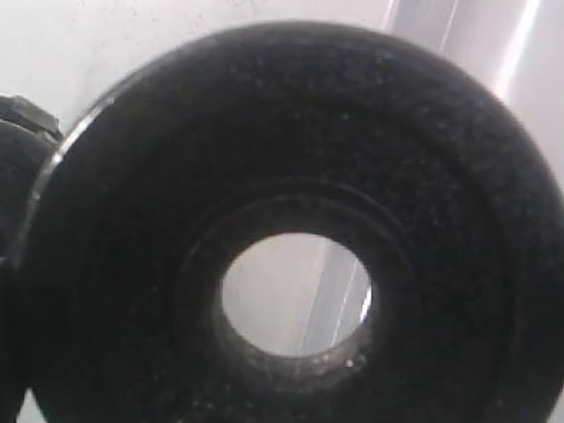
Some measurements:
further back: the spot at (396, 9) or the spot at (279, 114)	the spot at (396, 9)
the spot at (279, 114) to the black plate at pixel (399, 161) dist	0.019 m
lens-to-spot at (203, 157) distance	0.102 m
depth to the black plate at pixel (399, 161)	0.104 m
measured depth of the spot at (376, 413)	0.109 m
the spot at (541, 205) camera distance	0.105 m
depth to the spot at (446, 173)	0.104 m
